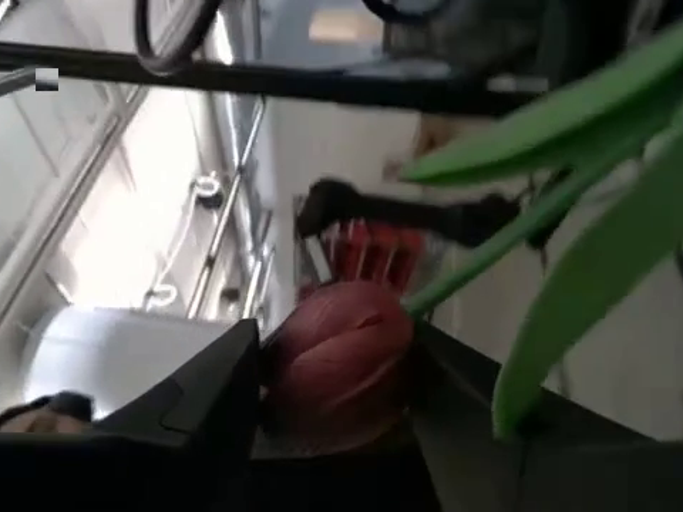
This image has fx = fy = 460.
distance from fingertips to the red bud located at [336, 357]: 0.7 inches
